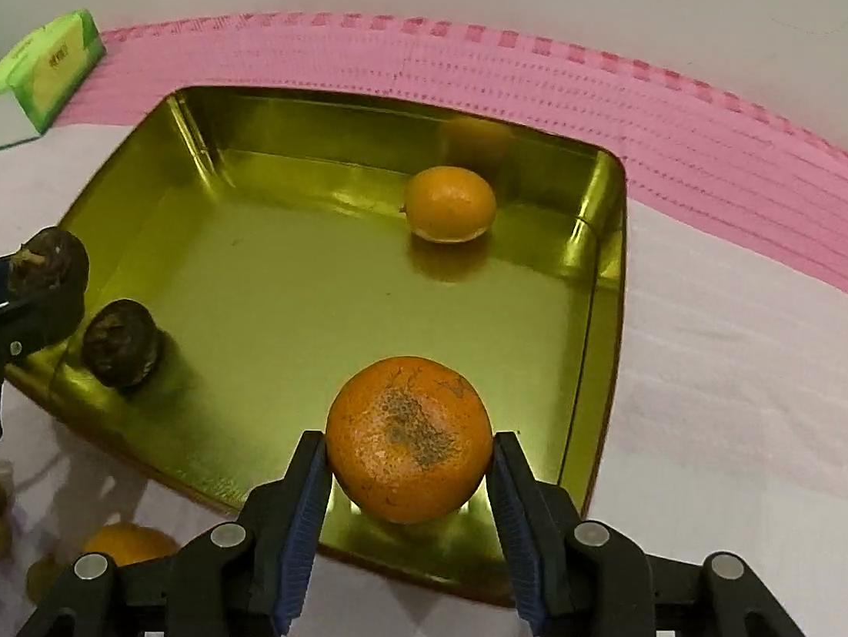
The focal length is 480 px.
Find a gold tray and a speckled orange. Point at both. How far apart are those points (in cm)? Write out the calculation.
Gold tray: at (245, 211), depth ≈ 23.1 cm
Speckled orange: at (408, 430), depth ≈ 10.4 cm
Difference across the image ≈ 11.7 cm
Depth difference = 23.1 − 10.4 = 12.7 cm
Straight-line distance = √(difference across the image² + depth difference²) = √(11.7² + 12.7²) = 17.3 cm
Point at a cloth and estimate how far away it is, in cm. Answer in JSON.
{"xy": [809, 406], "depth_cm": 17.0}
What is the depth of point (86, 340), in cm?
17.0
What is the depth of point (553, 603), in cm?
6.5
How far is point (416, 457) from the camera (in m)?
0.102
